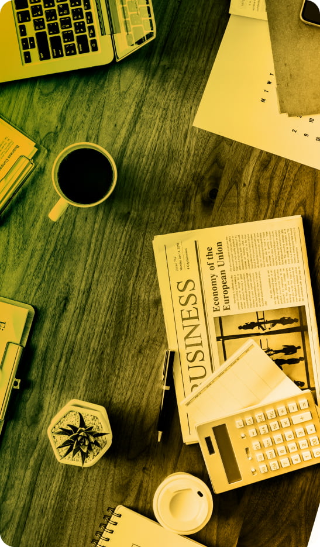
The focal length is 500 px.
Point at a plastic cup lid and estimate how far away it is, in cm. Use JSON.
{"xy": [182, 504], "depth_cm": 72.1}
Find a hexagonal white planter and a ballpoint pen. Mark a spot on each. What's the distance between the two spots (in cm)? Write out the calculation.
Hexagonal white planter: pixel (74, 419), depth ≈ 72.8 cm
Ballpoint pen: pixel (165, 391), depth ≈ 73.6 cm
Difference in the image plane ≈ 13.9 cm
Depth difference = 73.6 - 72.8 = 0.8 cm
Total distance = √(difference in the image plane² + depth difference²) = √(13.9² + 0.8²) = 13.9 cm
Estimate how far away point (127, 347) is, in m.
0.745
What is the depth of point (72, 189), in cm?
70.3
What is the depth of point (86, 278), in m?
0.747
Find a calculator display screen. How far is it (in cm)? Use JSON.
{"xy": [227, 453], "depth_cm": 71.5}
